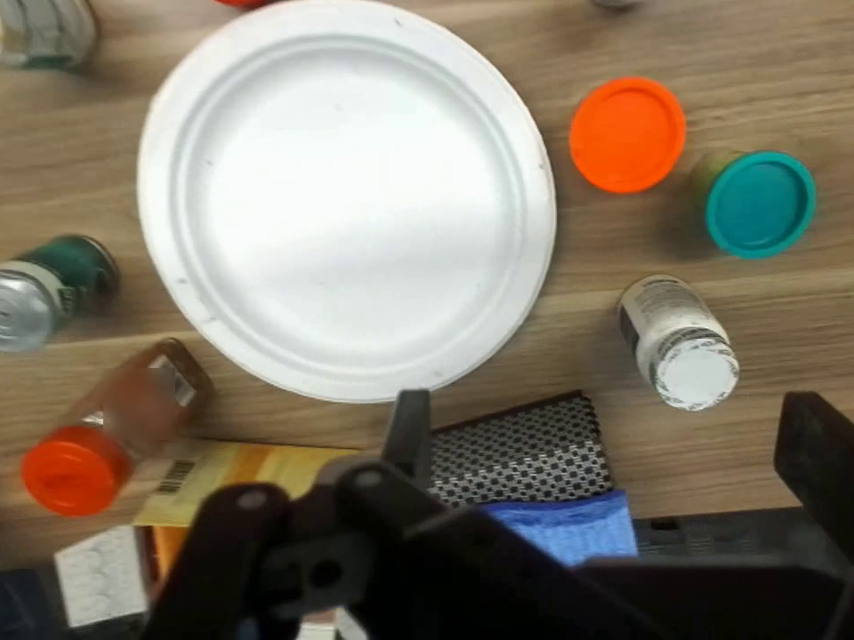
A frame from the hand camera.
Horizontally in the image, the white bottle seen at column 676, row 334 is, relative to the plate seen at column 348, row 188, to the right.
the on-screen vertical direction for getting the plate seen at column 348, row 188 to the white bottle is down
